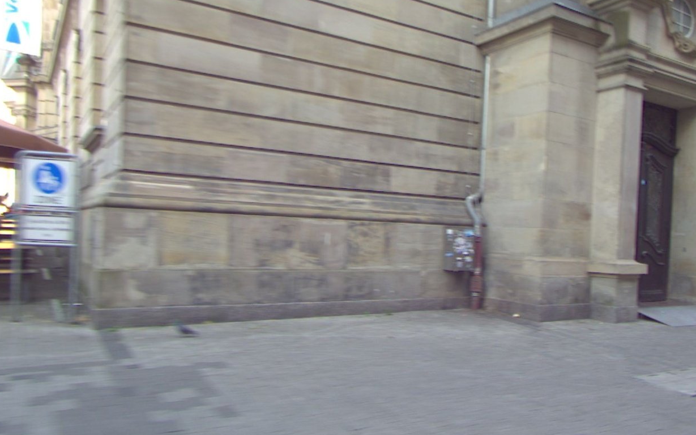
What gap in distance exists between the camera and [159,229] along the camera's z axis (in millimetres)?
7333

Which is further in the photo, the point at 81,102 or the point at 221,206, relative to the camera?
the point at 81,102

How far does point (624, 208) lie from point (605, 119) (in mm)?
1508

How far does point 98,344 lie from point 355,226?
13.6 ft

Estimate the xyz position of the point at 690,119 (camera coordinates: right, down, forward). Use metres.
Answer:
(6.96, -1.91, 11.55)

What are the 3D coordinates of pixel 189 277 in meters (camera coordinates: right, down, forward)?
(-2.14, 0.78, 7.49)

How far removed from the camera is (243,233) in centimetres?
793

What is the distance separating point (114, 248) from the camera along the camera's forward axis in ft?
23.1

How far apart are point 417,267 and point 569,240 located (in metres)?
2.68

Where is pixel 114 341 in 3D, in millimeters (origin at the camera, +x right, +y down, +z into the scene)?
(-2709, 1387, 6371)

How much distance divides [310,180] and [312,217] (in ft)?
1.95

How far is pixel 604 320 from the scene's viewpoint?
939 centimetres

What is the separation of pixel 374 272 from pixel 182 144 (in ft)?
11.5

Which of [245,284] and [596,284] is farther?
[596,284]

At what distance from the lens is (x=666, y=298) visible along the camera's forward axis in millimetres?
11673

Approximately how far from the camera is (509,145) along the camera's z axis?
390 inches

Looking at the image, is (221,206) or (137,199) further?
(221,206)

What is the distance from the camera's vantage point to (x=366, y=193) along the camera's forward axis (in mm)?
9336

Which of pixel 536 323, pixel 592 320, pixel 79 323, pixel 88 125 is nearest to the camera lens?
pixel 79 323

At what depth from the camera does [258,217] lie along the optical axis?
806cm

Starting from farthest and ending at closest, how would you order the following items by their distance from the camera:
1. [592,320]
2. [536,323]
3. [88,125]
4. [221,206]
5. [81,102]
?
[81,102] → [88,125] → [592,320] → [536,323] → [221,206]

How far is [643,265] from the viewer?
11.5m

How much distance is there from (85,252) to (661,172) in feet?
36.2
